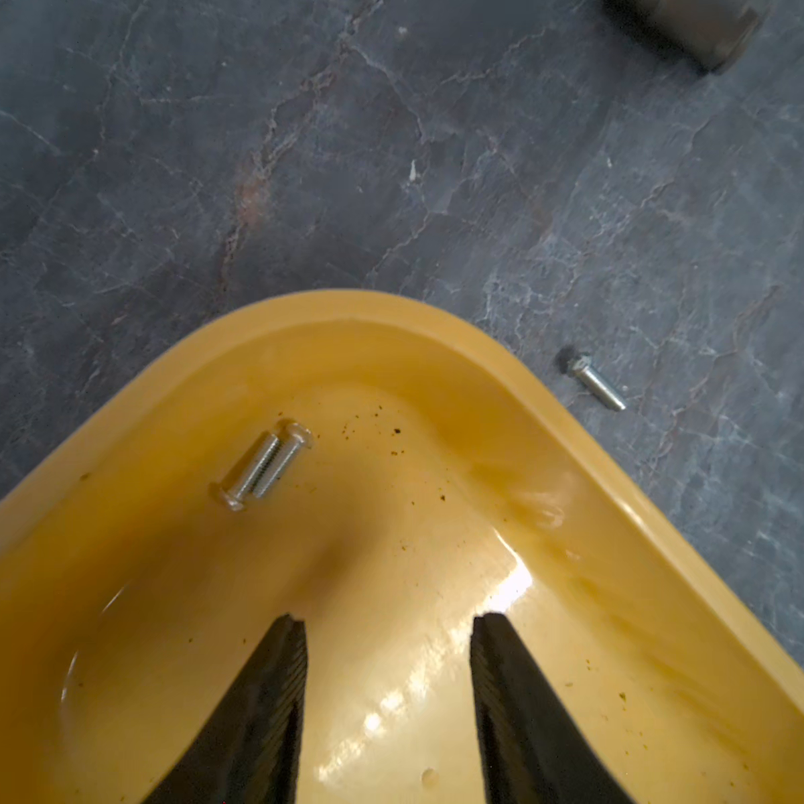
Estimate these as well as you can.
Work out where to send the fingers, relative to themselves, to reach the stray screw at (579,366).
6.8 cm right, 2.6 cm up, 7.8 cm forward

Along the approach vector, what's the offset from the TCP to the thin grey screw at (297,437)?
5.4 cm

The thin grey screw at (297,437): lateral and vertical shift needed to align the TCP?
2.5 cm left, 1.5 cm up

